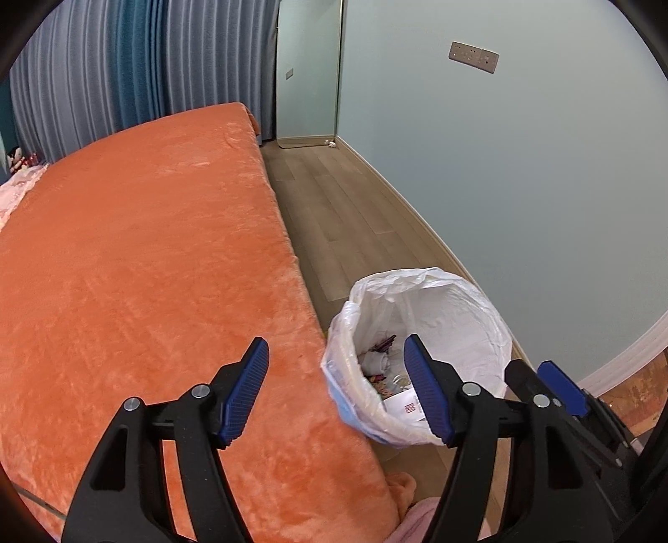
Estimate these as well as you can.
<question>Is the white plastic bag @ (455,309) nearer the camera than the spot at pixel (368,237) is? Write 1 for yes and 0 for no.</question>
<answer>1</answer>
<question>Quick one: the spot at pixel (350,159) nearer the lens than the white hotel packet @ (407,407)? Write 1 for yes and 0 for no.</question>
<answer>0</answer>
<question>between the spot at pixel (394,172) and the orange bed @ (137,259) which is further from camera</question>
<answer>The spot at pixel (394,172), by depth.</answer>
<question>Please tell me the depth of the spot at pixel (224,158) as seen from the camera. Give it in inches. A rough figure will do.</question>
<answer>I'd say 25 in.</answer>
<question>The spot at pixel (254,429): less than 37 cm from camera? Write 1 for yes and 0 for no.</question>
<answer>1</answer>
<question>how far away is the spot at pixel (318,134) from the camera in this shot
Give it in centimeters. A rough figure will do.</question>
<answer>The spot at pixel (318,134) sits about 193 cm away.</answer>
